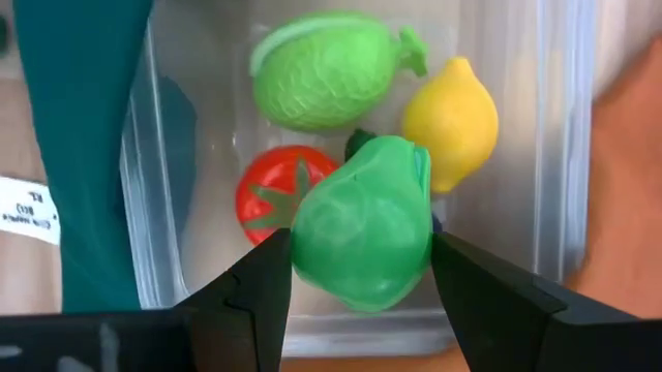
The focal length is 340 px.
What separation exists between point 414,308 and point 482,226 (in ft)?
0.236

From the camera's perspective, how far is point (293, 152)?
0.153 m

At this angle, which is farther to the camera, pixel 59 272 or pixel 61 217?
pixel 59 272

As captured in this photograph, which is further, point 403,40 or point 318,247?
point 403,40

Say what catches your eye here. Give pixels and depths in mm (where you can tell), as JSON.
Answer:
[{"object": "clear tupperware", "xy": [553, 155]}, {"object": "red tomato", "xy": [271, 196], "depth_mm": 151}, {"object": "light green pear-shaped fruit", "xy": [362, 221], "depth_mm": 100}, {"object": "yellow lemon", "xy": [452, 123], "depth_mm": 142}]

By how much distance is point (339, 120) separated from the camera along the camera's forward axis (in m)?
0.152

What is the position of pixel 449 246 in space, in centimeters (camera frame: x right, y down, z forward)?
(3.4, 1.6, 9.5)

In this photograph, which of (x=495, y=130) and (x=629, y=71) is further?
(x=629, y=71)

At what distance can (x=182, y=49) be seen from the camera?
186 millimetres

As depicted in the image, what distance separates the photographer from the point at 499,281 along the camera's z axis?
0.073 metres

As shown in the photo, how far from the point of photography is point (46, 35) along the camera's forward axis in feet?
0.413

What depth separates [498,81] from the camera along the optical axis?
7.13 inches

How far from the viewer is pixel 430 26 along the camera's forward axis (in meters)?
0.179

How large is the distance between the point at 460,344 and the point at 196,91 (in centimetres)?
17.7

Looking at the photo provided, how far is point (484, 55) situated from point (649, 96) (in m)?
0.082

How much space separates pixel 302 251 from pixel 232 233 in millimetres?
107

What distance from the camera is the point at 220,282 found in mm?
69

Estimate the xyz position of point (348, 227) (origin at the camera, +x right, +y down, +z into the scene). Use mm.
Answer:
(6, 11, 100)
